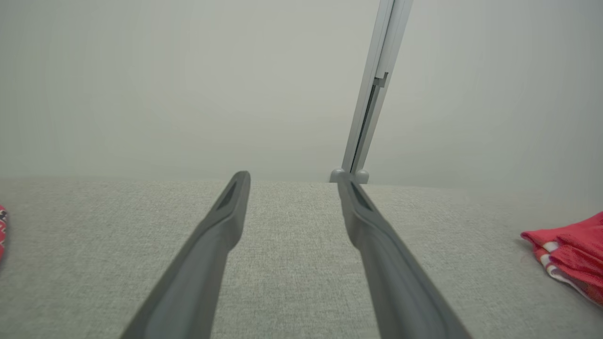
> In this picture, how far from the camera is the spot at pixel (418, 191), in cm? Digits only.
34
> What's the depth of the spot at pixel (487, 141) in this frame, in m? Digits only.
0.65
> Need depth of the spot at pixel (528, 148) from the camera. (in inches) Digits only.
26
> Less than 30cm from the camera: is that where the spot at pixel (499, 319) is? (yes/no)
Yes
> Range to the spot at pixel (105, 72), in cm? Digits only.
48
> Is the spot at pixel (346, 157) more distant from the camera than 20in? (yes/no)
Yes
